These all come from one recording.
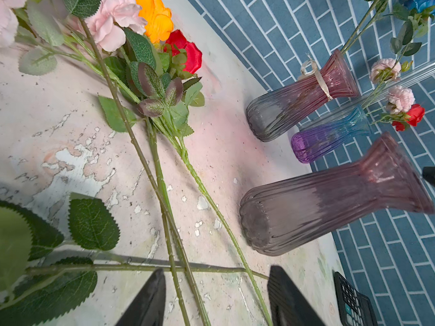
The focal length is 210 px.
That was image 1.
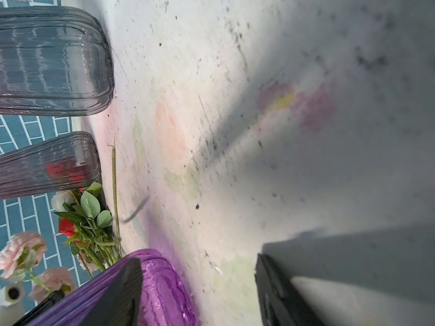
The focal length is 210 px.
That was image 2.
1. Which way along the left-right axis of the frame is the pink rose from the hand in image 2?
left
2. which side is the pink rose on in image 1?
left
